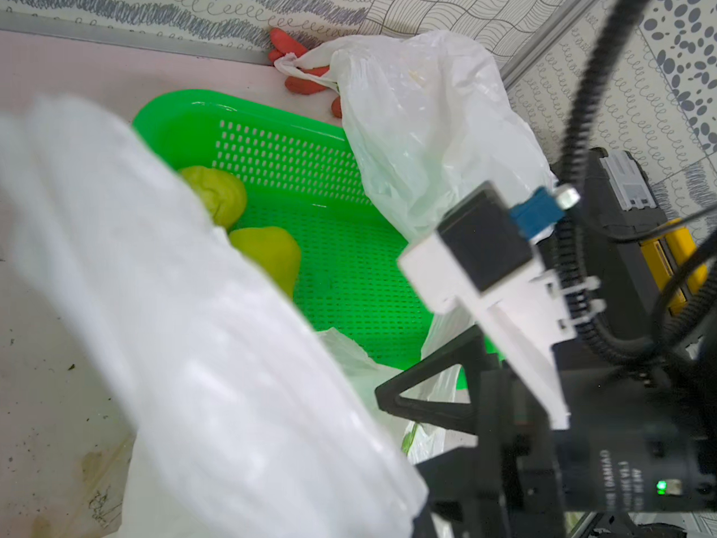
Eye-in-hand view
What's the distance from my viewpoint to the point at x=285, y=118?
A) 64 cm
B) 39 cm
B)
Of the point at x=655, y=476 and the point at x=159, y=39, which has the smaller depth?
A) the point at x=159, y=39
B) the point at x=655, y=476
B)
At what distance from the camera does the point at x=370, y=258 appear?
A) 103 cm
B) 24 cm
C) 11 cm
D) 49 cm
D)
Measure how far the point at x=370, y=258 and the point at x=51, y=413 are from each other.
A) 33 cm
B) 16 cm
A)
